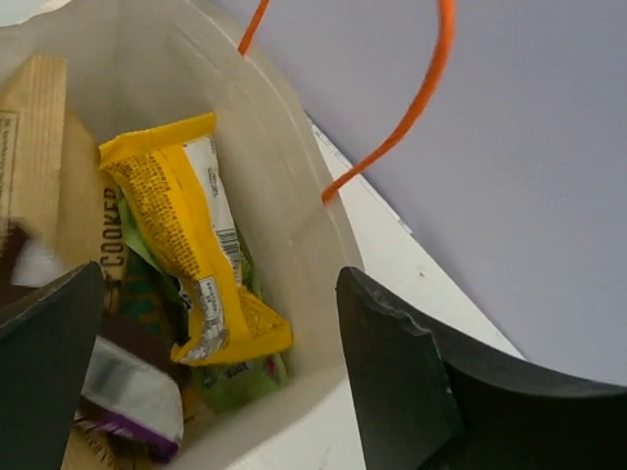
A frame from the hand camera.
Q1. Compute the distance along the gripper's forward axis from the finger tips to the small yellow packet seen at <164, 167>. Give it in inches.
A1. 3.4

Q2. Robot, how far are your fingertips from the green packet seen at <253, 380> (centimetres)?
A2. 10.3

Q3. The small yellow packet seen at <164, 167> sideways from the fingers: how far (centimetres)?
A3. 2.9 left

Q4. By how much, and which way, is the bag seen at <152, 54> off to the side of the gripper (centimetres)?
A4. 3.5 left

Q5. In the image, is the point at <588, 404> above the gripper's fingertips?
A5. no

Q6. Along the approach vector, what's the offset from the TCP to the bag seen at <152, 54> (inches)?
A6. 5.0

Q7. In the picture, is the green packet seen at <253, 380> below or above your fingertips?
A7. below

